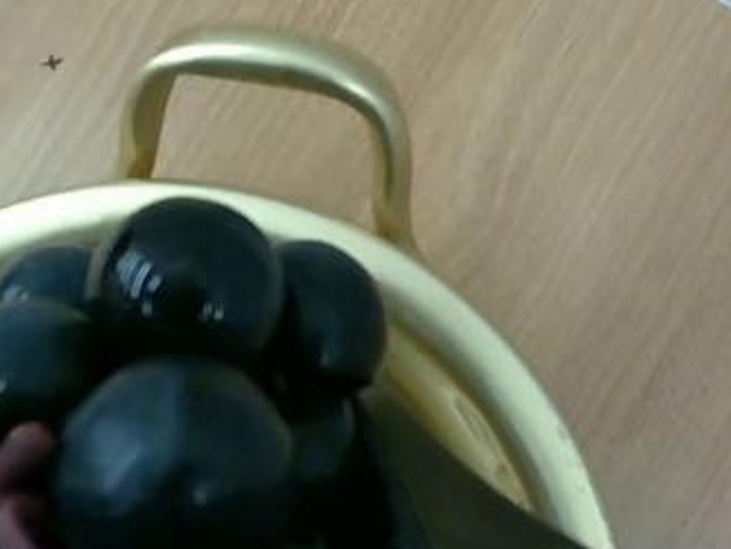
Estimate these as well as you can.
Along the camera's viewing axis, the grapes at pixel <167, 398> is 0.08 metres out.
The range from the camera to point <181, 330> is 0.09 metres.
Straight-line distance, the grapes at pixel <167, 398> to point <457, 277>: 0.15 metres.
The z-distance from the camera to point <457, 277> is 0.23 metres.
In camera coordinates, point <639, 282> has a depth of 0.23 metres.
